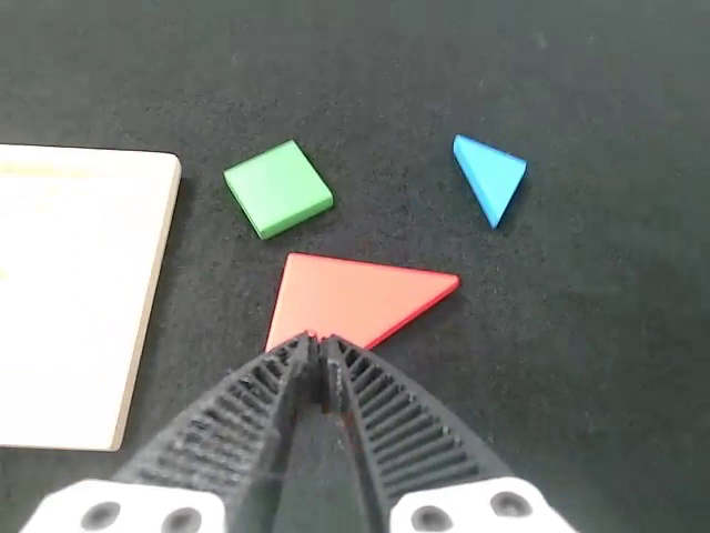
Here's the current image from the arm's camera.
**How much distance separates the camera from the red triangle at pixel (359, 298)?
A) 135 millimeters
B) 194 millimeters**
B) 194 millimeters

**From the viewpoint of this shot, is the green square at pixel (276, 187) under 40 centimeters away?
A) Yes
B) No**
A) Yes

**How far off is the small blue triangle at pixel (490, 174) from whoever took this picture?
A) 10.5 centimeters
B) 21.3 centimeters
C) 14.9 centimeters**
B) 21.3 centimeters

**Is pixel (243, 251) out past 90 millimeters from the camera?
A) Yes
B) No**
A) Yes

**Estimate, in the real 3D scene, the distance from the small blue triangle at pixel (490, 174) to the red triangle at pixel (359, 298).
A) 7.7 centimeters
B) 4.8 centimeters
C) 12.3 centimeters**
A) 7.7 centimeters

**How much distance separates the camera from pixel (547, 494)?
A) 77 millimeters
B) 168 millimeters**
B) 168 millimeters

